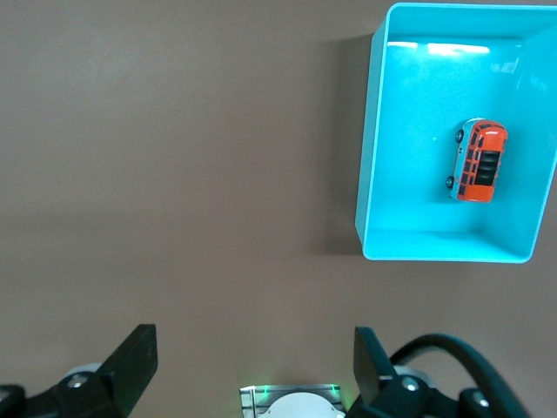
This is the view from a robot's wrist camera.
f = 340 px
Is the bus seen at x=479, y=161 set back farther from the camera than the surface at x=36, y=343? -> No.
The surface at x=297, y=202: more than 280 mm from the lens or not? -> Yes.
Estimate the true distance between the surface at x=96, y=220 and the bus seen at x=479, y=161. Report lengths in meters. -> Around 0.61 m.
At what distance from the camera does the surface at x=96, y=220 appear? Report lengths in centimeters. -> Around 56 cm.
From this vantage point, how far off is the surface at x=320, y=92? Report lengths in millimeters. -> Around 506 mm.
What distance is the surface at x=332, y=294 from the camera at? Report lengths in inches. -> Around 24 in.
